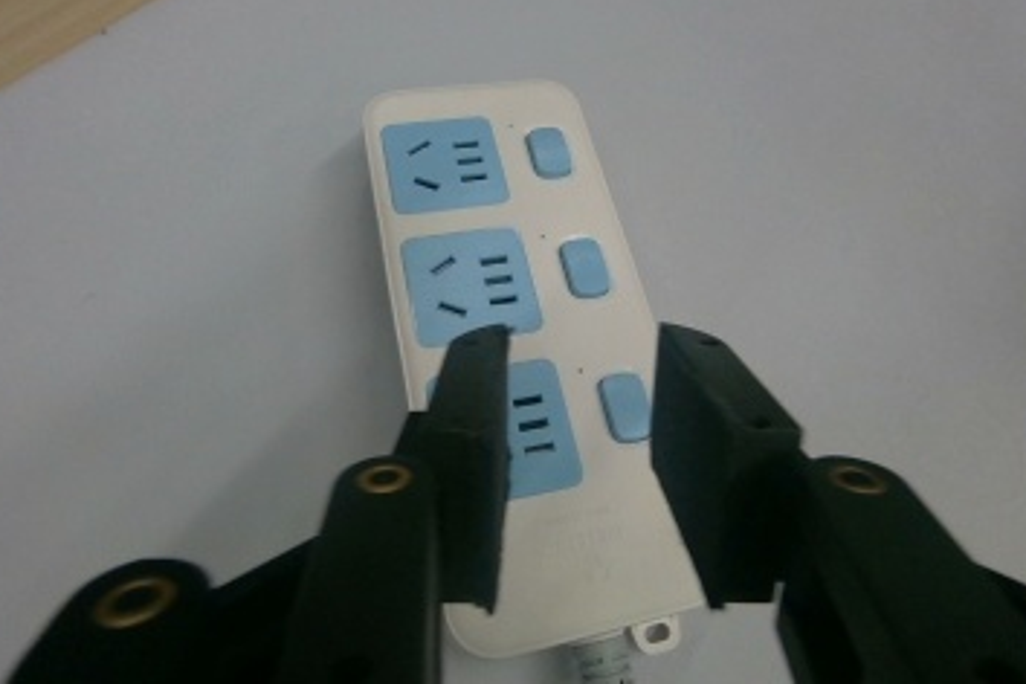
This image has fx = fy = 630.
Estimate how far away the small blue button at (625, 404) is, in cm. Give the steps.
Physical span ≈ 1.8 cm
Endpoints: (617, 374), (636, 441)
Apparent span = √((636 − 617)² + (441 − 374)²) = 70 px
Distance = focal length × physical span ÷ apparent span = 630 × 1.8 ÷ 70 = 16.2 cm
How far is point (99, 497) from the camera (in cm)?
16.7
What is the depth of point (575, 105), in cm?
20.6
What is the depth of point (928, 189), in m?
0.250
